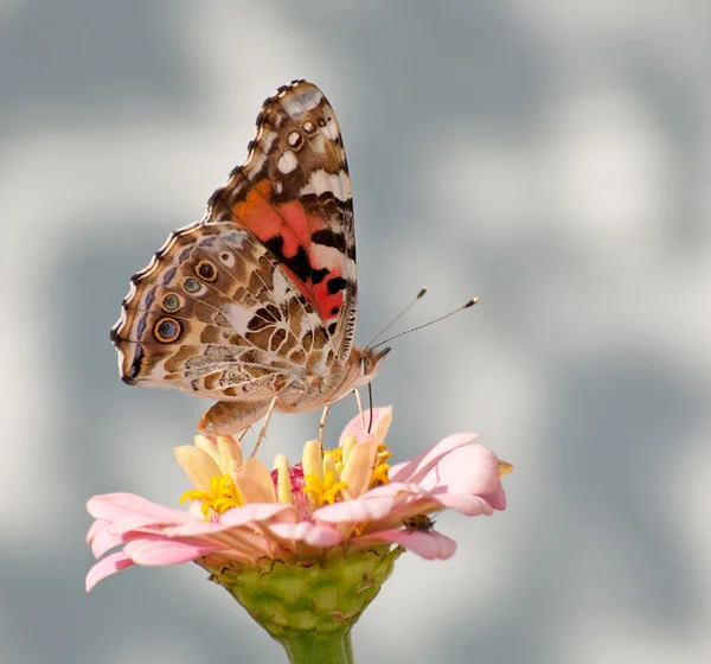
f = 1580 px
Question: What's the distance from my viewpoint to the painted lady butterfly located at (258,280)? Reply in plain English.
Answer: It's roughly 175 mm from the lens.

